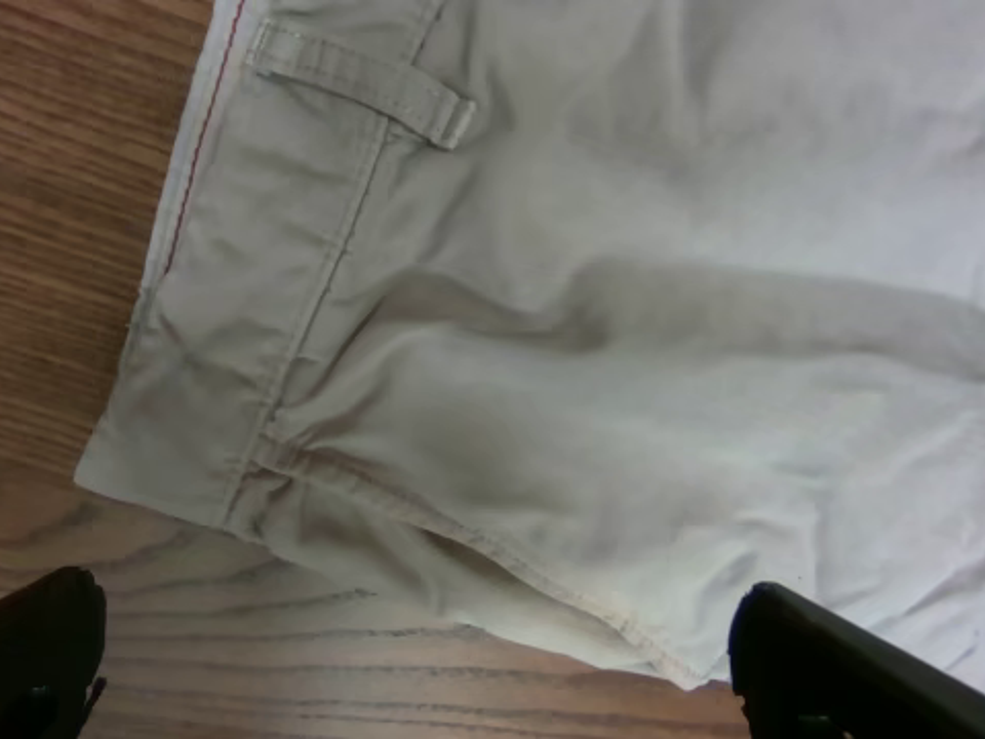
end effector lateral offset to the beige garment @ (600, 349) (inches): right by 1.9
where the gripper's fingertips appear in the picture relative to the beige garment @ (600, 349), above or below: below
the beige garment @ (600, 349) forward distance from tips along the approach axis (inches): 3.8
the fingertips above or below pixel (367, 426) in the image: below
